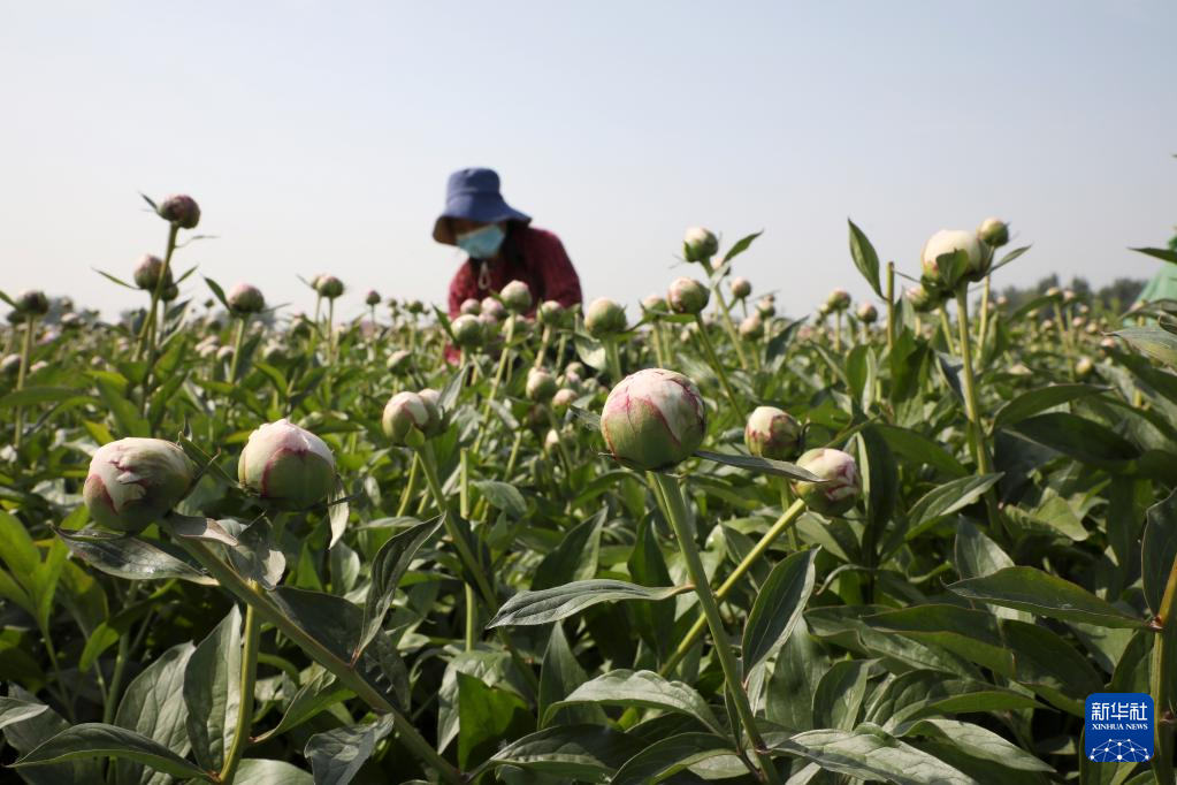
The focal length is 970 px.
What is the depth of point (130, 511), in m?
0.906
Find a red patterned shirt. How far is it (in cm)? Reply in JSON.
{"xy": [520, 266], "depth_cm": 347.2}
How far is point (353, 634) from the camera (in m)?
0.944
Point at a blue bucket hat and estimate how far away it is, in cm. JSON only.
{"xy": [474, 203], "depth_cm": 337.0}
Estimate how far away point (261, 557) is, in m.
0.923
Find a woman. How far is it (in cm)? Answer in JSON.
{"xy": [501, 245], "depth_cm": 347.8}
